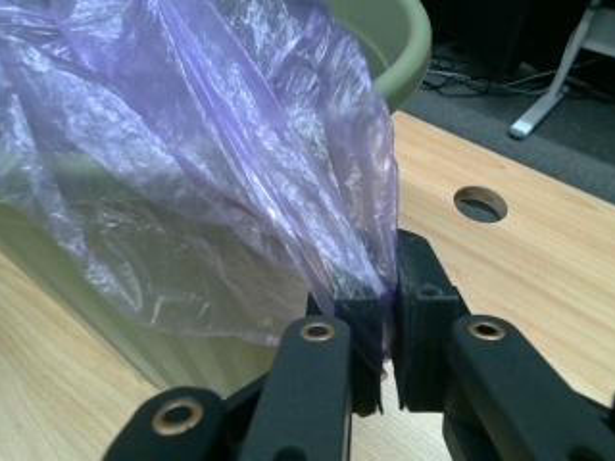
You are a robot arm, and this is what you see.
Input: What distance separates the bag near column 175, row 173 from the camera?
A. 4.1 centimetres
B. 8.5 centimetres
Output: B
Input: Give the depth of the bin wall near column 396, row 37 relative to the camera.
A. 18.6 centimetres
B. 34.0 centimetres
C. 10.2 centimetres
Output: A
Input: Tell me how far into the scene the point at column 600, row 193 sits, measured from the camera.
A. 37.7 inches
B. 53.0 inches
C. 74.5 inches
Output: B
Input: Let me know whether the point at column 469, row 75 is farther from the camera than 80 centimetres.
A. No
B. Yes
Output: B
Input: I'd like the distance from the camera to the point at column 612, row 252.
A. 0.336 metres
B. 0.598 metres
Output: A
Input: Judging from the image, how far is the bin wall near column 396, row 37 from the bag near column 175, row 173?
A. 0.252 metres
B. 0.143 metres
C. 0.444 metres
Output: B
